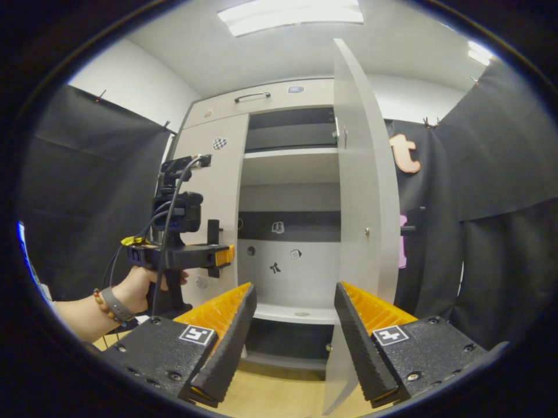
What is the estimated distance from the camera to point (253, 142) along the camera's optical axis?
614 mm

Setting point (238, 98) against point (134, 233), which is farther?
point (134, 233)

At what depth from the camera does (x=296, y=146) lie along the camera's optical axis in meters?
0.627

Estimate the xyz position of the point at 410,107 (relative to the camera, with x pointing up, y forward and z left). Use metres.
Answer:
(0.760, 0.803, -0.825)

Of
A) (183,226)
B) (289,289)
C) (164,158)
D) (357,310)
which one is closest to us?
(357,310)

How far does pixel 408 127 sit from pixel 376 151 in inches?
40.46

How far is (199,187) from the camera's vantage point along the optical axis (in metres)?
0.431

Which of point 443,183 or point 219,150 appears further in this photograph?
point 443,183

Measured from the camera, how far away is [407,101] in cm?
82.0

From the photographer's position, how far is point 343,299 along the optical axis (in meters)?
0.109

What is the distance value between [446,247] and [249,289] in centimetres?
97.1

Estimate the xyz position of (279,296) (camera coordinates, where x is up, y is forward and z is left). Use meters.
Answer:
(-0.381, 0.640, 0.005)

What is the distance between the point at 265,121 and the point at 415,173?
0.752 m

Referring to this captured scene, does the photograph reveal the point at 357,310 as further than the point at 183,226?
No

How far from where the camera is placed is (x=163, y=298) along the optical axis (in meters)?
0.197

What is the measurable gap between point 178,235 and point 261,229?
46.0 cm

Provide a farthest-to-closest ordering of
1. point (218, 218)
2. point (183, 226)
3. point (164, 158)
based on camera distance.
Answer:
point (164, 158)
point (218, 218)
point (183, 226)

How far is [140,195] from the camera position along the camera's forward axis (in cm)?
79.9

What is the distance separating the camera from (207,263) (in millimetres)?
252

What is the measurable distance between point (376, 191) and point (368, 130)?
0.057 metres

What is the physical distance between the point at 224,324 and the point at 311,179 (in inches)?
21.67

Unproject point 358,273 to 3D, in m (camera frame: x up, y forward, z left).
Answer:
(-0.072, 0.159, -0.077)

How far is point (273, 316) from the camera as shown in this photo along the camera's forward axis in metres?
0.379
